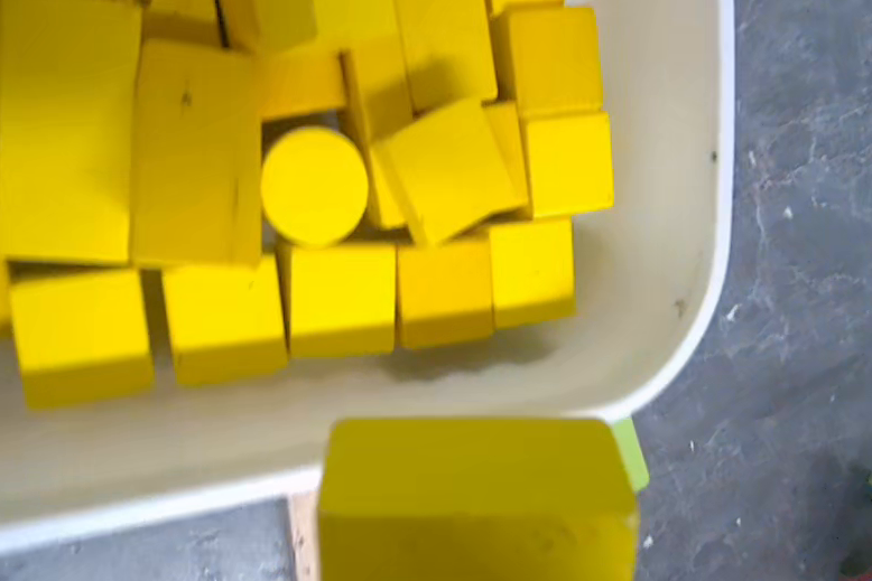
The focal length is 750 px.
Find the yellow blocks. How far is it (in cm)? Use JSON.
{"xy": [194, 97], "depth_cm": 18.8}
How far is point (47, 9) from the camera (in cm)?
17.9
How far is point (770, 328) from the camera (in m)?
0.319
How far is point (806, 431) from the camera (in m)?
0.335
